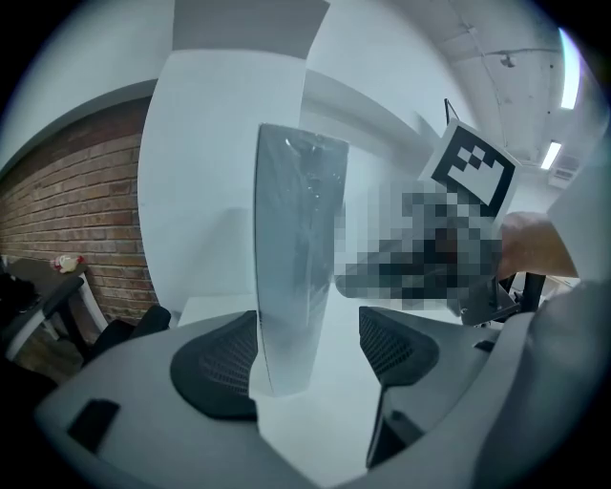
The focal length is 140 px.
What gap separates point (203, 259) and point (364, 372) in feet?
1.430

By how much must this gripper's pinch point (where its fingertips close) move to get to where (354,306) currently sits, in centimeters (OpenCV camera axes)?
(13.4, 14.1, 29.7)

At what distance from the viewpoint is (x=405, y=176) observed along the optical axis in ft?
2.539

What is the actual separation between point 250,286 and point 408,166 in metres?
1.092

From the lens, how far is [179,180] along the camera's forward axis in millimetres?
262

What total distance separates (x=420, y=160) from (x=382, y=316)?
4.018 feet

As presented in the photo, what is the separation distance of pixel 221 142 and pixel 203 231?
0.737 ft

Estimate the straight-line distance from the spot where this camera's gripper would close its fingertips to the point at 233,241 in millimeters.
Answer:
328

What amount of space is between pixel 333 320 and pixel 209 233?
392 millimetres

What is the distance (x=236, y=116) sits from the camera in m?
0.263

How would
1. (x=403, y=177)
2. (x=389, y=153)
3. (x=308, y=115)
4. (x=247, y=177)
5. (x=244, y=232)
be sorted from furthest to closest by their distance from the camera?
1. (x=403, y=177)
2. (x=389, y=153)
3. (x=308, y=115)
4. (x=244, y=232)
5. (x=247, y=177)

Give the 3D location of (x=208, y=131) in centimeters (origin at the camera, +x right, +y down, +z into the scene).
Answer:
(-23.7, -26.5, 25.2)

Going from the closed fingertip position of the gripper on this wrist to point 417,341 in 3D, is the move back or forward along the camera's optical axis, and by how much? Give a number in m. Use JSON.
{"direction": "back", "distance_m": 0.067}

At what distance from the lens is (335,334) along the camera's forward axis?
0.972 ft

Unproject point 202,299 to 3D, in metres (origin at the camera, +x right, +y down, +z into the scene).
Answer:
(-0.307, 0.167, 0.351)

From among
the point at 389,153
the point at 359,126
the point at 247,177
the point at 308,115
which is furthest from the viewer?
the point at 389,153

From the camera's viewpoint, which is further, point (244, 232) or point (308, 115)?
point (308, 115)

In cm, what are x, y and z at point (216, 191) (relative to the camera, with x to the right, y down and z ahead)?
(-22.3, -12.4, 30.6)

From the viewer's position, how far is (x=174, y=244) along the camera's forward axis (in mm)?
299

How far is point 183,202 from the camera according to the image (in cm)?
28.2

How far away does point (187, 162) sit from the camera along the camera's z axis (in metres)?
0.258

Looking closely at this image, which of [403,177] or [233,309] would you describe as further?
[403,177]

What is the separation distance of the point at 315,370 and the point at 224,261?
33.7 centimetres

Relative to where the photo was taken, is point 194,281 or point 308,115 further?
point 308,115

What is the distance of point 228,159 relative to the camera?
29.4cm

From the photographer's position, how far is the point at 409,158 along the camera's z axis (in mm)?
744

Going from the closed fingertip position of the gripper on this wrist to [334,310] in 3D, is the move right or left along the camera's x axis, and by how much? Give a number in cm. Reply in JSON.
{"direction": "right", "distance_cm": 6.8}
